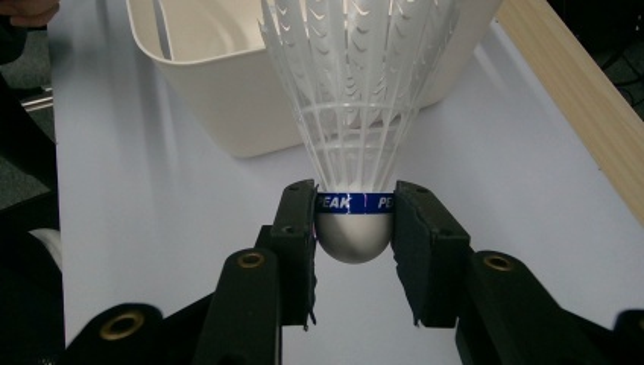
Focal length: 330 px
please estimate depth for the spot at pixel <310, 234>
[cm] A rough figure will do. It's about 8 cm away.
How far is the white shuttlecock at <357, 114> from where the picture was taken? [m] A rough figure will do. It's about 0.08 m away.
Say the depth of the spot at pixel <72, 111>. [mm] Roughly 349 mm.
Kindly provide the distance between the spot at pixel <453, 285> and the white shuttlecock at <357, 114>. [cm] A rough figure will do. My estimate is 4 cm.
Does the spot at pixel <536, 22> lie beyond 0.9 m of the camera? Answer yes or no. no
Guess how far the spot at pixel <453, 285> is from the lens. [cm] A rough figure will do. Maybe 7 cm.
